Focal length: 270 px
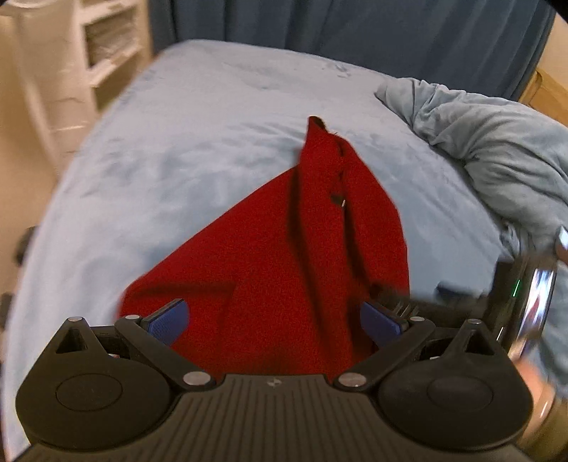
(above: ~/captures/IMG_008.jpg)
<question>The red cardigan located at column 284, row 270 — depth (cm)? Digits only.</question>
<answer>33.1</answer>
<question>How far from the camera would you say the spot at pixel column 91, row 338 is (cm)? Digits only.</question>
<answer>6.9</answer>
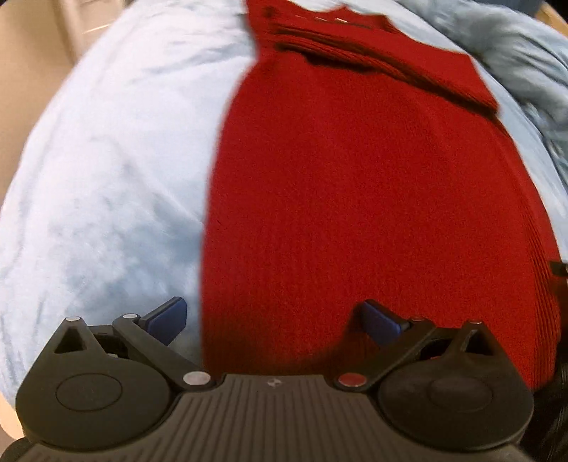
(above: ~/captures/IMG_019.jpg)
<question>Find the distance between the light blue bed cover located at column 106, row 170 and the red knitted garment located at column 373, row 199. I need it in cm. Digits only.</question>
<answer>20.9</answer>
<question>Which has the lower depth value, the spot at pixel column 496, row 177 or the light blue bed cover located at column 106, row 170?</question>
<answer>light blue bed cover located at column 106, row 170</answer>
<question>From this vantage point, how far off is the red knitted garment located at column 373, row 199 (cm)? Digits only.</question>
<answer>18.8</answer>
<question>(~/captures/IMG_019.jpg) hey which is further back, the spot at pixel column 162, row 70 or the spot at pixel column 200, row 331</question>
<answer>spot at pixel column 162, row 70</answer>
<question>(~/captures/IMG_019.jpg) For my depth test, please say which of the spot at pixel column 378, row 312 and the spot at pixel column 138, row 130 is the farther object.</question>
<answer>spot at pixel column 138, row 130</answer>
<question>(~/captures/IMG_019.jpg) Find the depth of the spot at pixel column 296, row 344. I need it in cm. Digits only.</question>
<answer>13.5</answer>
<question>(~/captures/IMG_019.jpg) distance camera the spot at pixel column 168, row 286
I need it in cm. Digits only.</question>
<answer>14.7</answer>
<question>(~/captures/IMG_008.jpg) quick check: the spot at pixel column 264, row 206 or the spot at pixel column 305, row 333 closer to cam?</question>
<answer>spot at pixel column 305, row 333</answer>
